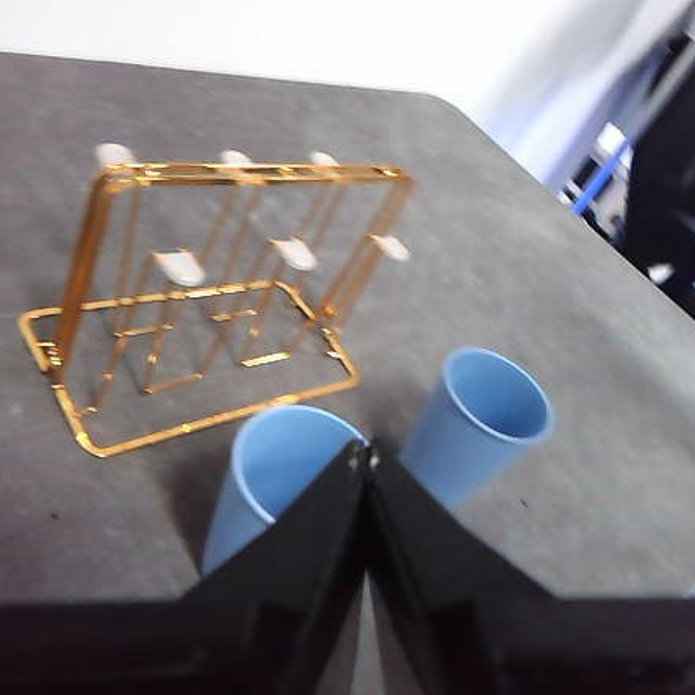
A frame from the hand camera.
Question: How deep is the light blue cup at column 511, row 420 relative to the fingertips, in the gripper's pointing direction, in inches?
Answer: 13 in.

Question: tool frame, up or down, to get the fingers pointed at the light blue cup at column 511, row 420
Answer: Down.

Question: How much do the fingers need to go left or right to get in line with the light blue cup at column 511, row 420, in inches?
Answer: 4 in to the right.

